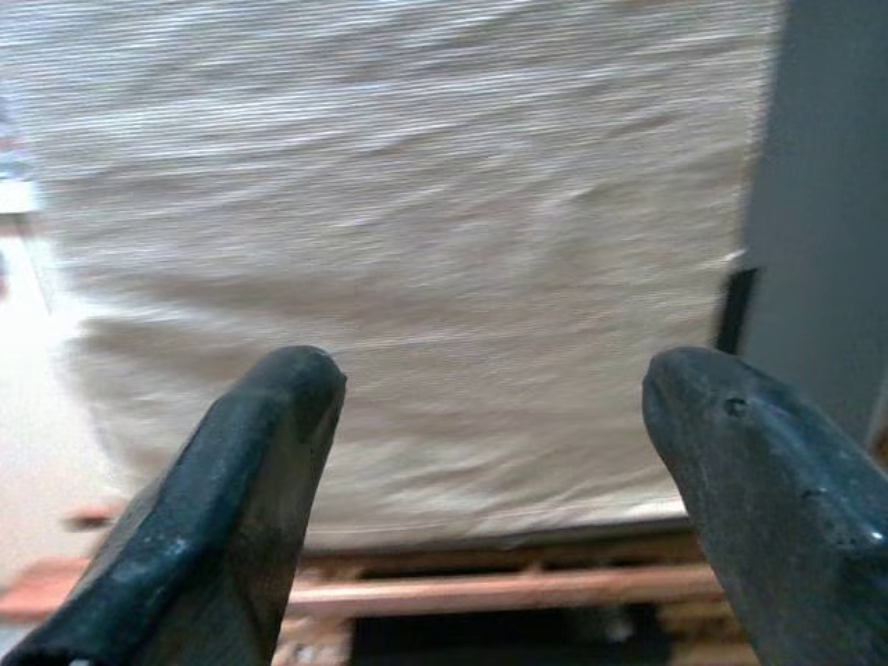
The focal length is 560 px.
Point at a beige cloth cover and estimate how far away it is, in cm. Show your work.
Pixel: (415, 208)
Opposite edges: (63, 273), (727, 273)
Apparent span = 727 − 63 = 664 px
Actual span ≈ 33.5 cm
Depth = focal length × actual span ÷ apparent span = 560 × 33.5 ÷ 664 = 28.3 cm
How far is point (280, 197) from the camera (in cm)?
25.9
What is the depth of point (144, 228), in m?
0.268
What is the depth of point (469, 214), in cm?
26.1
